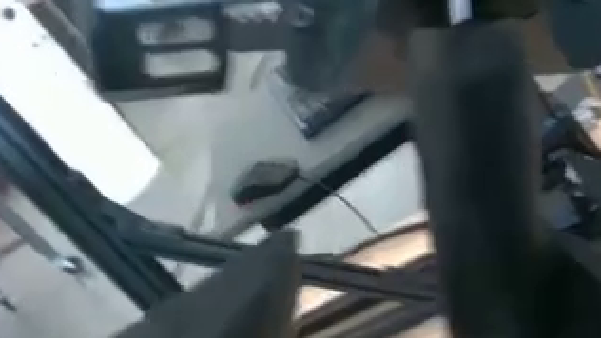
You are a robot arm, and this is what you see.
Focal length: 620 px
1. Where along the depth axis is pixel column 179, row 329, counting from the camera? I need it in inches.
2.8 in.
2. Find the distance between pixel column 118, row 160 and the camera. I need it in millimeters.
4286 mm.
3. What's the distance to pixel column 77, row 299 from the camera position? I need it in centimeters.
361.0 cm.
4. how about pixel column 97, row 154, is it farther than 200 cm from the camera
Yes.
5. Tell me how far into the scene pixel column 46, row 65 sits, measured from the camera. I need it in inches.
162.8 in.
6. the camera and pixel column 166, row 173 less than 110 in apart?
No.
